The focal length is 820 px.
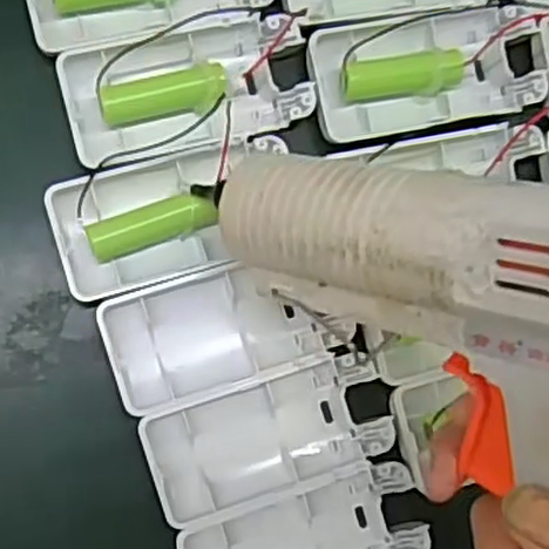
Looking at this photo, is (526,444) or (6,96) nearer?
(526,444)

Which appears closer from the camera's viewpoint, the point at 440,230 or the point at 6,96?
the point at 440,230

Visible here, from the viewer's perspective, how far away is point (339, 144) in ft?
1.08

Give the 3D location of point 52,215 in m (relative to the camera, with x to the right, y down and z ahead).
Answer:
(-0.083, -0.022, 0.302)

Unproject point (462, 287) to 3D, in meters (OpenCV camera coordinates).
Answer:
(0.051, 0.004, 0.231)

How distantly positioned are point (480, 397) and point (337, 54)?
15.1 cm

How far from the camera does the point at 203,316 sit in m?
0.32

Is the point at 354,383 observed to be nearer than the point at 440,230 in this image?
No

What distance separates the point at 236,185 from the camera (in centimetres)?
27.6

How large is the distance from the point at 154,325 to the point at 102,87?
0.09 m

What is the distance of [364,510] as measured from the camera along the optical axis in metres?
0.33

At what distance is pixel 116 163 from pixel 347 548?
17.6 cm

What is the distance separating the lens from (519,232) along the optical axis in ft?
0.72

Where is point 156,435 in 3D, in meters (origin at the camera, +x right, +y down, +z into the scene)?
(-0.046, 0.063, 0.312)

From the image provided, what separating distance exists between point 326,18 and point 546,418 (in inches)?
7.02

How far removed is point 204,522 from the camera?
0.986 ft

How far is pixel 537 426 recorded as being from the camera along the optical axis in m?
0.24

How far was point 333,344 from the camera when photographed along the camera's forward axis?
1.051 feet

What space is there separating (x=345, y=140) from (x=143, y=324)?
10.7cm

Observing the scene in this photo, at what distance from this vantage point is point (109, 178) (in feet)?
1.01

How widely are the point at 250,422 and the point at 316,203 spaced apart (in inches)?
4.17
